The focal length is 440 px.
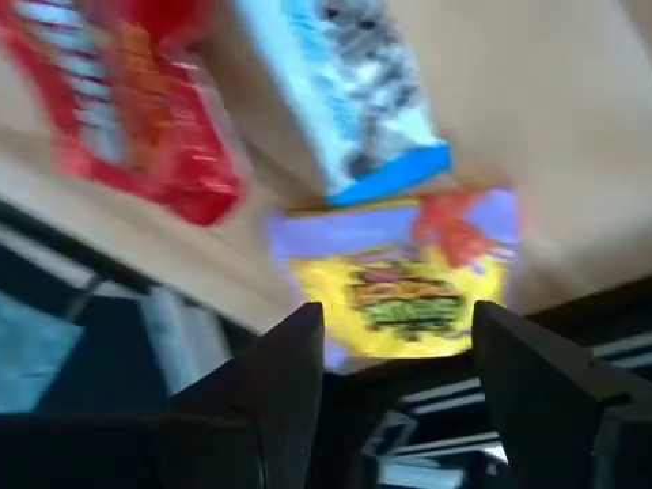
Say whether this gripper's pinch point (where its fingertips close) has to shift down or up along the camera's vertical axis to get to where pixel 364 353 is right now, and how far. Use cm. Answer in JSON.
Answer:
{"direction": "down", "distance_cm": 2.5}

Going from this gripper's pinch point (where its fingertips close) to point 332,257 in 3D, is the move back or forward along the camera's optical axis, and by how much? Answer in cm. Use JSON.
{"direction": "forward", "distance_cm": 3.1}

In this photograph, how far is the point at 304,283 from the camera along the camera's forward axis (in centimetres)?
15.1

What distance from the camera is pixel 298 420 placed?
78 millimetres

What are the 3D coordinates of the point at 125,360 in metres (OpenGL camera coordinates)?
(-0.086, -0.050, -0.197)

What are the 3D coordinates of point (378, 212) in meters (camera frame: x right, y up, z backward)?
(0.015, 0.009, -0.126)

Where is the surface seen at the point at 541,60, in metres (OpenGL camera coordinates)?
(0.046, 0.039, -0.090)

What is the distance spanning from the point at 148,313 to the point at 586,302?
6.96 inches

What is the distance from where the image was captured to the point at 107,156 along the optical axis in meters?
0.121

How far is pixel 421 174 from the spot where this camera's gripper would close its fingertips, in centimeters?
3.8

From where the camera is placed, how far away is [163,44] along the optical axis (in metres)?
0.085

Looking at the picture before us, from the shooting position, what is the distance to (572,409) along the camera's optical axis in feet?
0.203

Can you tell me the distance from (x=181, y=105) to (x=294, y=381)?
0.197ft

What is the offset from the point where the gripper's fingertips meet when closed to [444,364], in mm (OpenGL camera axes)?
(30, -32, -74)

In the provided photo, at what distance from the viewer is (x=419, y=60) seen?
0.096m

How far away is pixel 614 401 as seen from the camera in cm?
5.7

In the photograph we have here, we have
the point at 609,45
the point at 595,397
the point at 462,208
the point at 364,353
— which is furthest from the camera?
the point at 364,353

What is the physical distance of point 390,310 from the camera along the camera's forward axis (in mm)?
151

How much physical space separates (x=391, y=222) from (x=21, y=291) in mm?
161

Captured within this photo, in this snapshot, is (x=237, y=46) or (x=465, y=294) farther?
(x=465, y=294)

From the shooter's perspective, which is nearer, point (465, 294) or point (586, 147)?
point (586, 147)

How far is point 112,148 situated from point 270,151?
40mm

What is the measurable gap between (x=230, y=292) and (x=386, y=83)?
0.122 metres

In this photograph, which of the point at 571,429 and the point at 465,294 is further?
the point at 465,294

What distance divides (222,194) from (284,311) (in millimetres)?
95

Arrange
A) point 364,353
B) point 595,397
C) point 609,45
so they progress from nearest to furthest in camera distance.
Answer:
point 595,397, point 609,45, point 364,353

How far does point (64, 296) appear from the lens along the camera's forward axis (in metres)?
0.196
